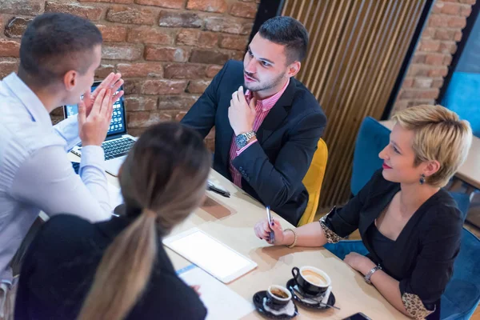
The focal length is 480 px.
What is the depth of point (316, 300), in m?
1.391
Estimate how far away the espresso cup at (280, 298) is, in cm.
130.0
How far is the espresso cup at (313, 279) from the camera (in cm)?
140.3
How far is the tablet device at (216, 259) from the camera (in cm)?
147.0
